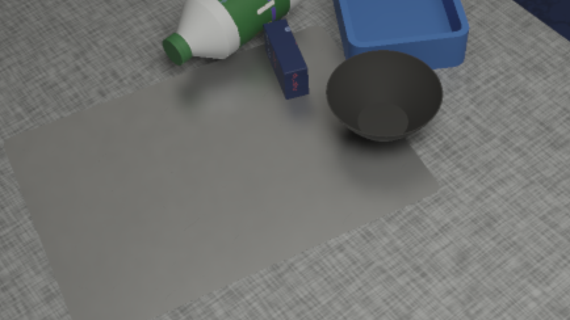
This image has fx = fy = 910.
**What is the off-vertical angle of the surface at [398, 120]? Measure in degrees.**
90°

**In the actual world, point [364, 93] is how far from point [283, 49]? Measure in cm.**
9 centimetres

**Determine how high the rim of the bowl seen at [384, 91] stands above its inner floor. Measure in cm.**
4 centimetres

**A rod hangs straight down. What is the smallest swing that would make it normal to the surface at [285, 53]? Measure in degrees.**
1°

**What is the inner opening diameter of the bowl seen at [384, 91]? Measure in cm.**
11 centimetres

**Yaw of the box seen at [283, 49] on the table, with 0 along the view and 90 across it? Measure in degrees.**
13°

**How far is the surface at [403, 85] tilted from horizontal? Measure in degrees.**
53°

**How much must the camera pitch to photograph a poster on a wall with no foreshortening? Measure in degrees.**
52°

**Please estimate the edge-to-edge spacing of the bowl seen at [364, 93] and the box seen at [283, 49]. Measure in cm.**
3 centimetres

